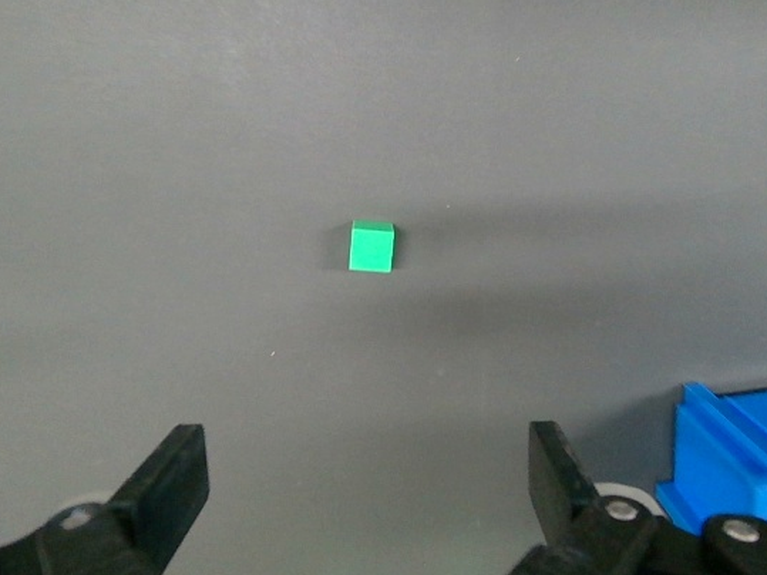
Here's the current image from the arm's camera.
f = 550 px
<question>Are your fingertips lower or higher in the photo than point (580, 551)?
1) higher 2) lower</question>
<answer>1) higher</answer>
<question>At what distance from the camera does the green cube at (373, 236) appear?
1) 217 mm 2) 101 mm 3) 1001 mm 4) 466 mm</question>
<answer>4) 466 mm</answer>
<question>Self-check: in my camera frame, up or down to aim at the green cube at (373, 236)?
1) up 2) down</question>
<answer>1) up</answer>
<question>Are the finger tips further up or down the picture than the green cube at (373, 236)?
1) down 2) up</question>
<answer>1) down</answer>
